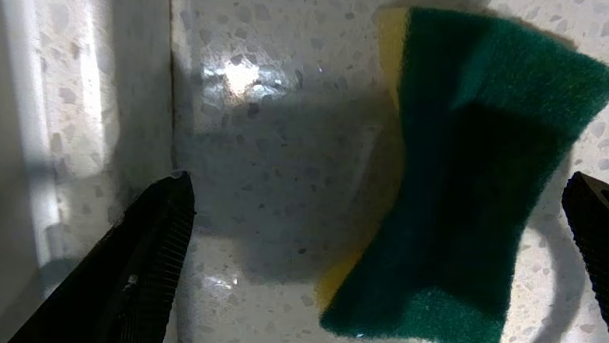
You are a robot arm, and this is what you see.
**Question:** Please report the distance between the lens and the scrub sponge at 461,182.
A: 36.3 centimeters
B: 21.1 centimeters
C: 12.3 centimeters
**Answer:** C: 12.3 centimeters

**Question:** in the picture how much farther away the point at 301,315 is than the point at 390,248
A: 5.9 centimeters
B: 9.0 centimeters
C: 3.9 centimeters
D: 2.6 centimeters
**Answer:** D: 2.6 centimeters

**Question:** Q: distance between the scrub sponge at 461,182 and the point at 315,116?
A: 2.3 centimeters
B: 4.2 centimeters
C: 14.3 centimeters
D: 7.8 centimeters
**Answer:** B: 4.2 centimeters

